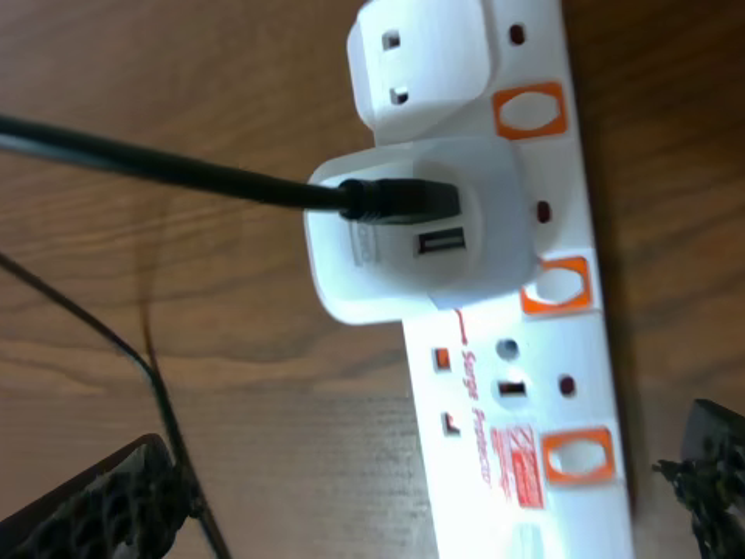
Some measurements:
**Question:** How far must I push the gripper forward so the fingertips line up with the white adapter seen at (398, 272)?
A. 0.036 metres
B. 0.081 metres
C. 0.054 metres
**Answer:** C.

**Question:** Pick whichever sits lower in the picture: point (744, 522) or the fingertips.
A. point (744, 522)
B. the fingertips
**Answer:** A.

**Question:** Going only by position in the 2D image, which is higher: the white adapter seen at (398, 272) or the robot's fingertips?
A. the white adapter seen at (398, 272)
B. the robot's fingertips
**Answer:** A.

